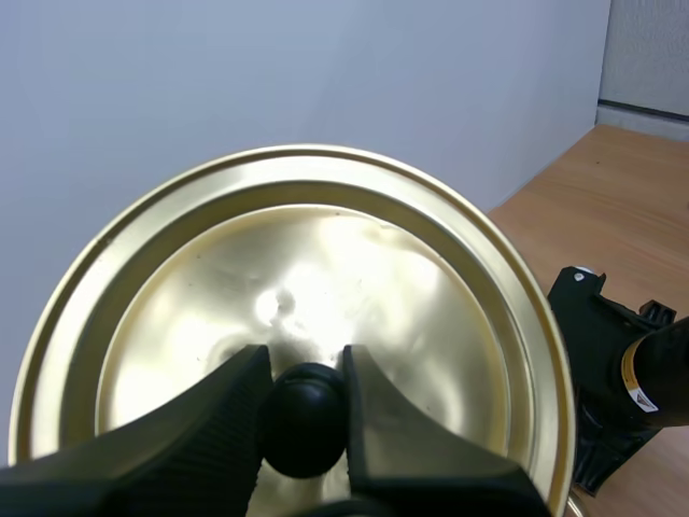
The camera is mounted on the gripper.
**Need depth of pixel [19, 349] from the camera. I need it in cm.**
Along the camera's viewing axis, pixel [19, 349] is 31.8cm out.

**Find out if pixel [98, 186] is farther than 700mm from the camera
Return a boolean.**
False

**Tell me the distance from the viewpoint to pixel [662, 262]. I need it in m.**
Pixel [662, 262] is at a depth of 0.489m.

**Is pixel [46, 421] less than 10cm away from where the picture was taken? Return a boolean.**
False

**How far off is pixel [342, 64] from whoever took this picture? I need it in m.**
From the viewpoint of this photo, pixel [342, 64] is 0.371m away.

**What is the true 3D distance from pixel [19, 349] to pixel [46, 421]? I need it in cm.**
The distance from pixel [19, 349] to pixel [46, 421] is 24.1cm.

